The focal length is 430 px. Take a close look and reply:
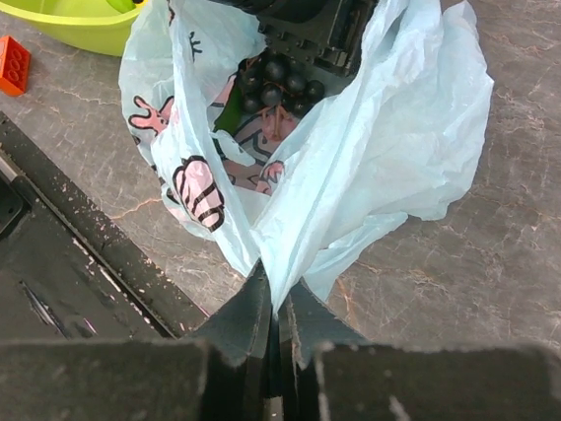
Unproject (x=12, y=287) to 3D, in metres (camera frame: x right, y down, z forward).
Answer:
(-0.249, 0.071, 0.391)

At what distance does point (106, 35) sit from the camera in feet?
1.294

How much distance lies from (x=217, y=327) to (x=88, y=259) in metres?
0.339

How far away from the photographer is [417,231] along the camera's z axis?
307 millimetres

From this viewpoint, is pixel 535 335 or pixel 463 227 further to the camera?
pixel 463 227

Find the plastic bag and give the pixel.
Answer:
[377, 146]

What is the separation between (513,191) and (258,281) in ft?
0.823

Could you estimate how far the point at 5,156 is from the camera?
476 mm

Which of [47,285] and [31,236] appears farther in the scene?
[31,236]

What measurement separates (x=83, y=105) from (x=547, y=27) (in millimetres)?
444

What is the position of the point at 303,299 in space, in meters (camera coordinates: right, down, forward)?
(0.005, 0.021, 0.102)

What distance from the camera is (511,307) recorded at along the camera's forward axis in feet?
0.892

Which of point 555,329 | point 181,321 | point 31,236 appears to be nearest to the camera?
point 555,329

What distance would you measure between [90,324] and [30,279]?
0.280 feet

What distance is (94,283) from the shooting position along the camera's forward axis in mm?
371

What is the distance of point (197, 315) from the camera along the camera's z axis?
33.9cm

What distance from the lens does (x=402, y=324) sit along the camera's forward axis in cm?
28.7

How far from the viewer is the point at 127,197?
396mm
